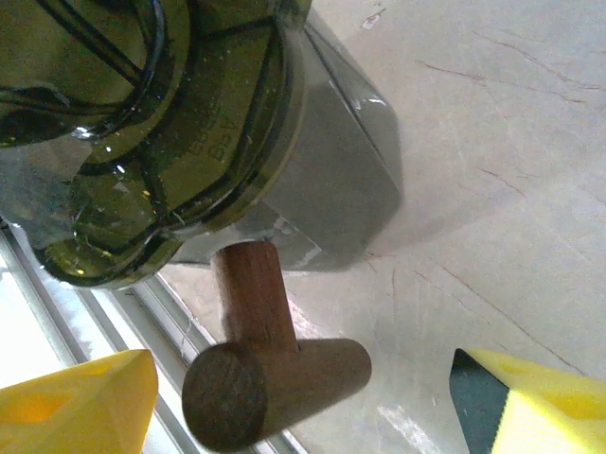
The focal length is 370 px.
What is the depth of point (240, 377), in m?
0.065
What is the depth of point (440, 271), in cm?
13.9
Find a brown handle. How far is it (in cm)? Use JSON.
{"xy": [253, 385], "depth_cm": 6.5}
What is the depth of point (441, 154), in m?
0.144
